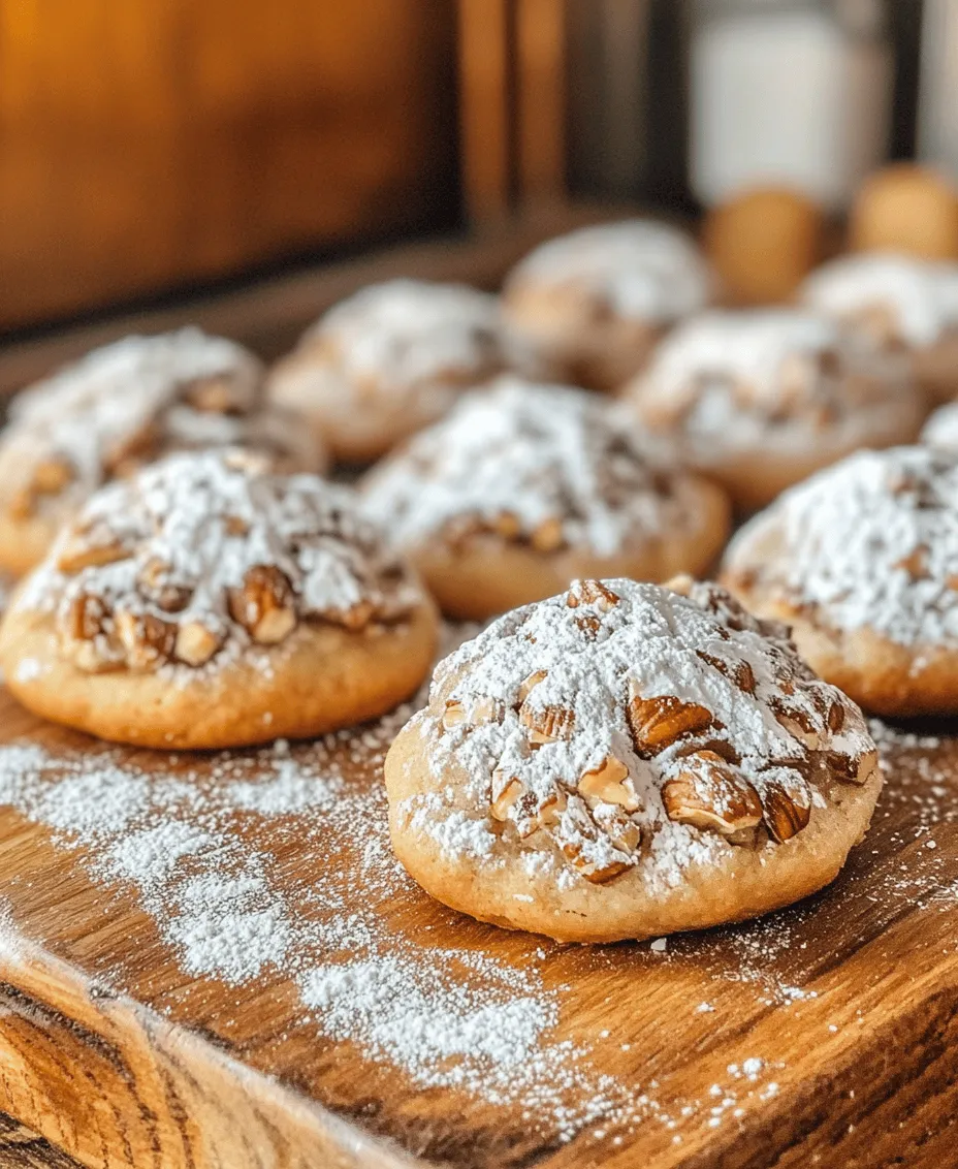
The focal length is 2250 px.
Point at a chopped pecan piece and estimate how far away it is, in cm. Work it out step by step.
Position in the image: (711, 796)
Edges: (668, 780), (761, 816)
Apparent size = sqrt((761 - 668)**2 + (816 - 780)**2) = 100 px
Physical size ~ 1.4 cm
Depth = focal length * physical size / apparent size = 2250 * 1.4 / 100 = 31.5 cm
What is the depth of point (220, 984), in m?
0.313
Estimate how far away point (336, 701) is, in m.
0.378
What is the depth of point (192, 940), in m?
0.323
